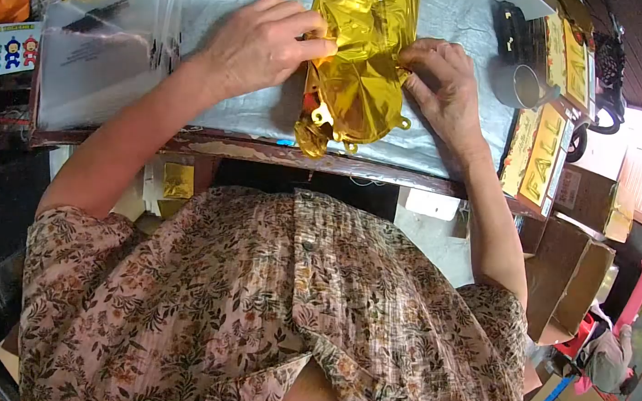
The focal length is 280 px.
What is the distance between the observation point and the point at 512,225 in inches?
11.98

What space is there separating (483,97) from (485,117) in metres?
0.028

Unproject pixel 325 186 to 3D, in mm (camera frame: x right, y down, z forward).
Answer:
(9, -27, 533)

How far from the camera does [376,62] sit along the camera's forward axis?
30.9 cm

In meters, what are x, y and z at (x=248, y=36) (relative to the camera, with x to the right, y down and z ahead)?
(-0.063, -0.153, 0.222)

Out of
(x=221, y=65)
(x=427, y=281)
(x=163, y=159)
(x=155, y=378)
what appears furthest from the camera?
(x=163, y=159)

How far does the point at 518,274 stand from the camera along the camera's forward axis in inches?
11.63

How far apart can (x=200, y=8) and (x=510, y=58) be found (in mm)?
444

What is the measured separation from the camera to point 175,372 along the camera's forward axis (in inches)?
5.46

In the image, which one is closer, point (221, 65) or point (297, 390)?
point (297, 390)

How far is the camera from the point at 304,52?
24.2 cm

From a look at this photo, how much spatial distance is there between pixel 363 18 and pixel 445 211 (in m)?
0.899

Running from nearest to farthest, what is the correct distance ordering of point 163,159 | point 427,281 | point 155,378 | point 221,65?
point 155,378, point 221,65, point 427,281, point 163,159

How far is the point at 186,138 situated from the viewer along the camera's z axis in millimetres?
294

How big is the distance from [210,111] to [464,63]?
0.991 feet

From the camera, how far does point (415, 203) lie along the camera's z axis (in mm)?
992

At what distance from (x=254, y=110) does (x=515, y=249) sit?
1.198ft

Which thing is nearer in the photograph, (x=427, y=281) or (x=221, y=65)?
(x=221, y=65)

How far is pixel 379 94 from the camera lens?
0.984 feet

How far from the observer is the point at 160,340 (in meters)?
0.153

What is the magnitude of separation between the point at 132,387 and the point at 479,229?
1.291ft

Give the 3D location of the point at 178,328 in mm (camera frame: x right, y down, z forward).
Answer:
(-99, 90, 166)
